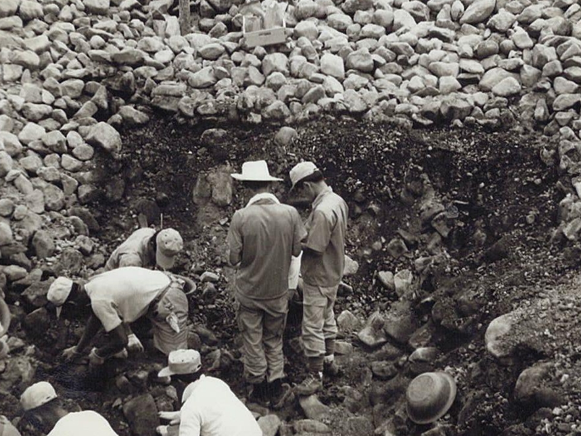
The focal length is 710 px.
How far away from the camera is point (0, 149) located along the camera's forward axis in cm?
652

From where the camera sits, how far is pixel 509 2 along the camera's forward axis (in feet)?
25.9

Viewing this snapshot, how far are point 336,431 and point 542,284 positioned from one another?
1947mm

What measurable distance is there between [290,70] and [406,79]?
1231 millimetres

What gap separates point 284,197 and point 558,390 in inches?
128

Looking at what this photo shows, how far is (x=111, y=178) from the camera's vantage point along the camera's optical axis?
707cm

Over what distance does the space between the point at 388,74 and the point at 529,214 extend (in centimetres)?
218

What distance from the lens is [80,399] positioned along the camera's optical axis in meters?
5.51

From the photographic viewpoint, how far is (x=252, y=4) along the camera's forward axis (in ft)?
26.6

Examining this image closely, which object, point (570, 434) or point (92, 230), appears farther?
point (92, 230)

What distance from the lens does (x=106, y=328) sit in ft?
17.8

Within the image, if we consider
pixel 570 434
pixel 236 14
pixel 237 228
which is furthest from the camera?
pixel 236 14

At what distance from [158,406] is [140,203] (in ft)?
7.51

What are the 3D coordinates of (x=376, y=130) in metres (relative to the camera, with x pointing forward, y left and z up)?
(7.13, -0.86, 0.88)

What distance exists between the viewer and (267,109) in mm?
7280

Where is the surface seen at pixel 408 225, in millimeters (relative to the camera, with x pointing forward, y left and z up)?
(6911, -1144, -69)

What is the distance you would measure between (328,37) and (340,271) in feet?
10.4

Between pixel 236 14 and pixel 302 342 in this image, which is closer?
pixel 302 342

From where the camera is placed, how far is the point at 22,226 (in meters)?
6.24

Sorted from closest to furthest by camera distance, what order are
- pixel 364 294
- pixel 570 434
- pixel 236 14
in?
pixel 570 434 < pixel 364 294 < pixel 236 14

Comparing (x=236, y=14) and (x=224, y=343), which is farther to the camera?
(x=236, y=14)

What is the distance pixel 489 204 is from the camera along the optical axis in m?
6.69

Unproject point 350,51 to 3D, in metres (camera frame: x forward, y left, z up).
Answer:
(7.67, -0.65, 1.80)
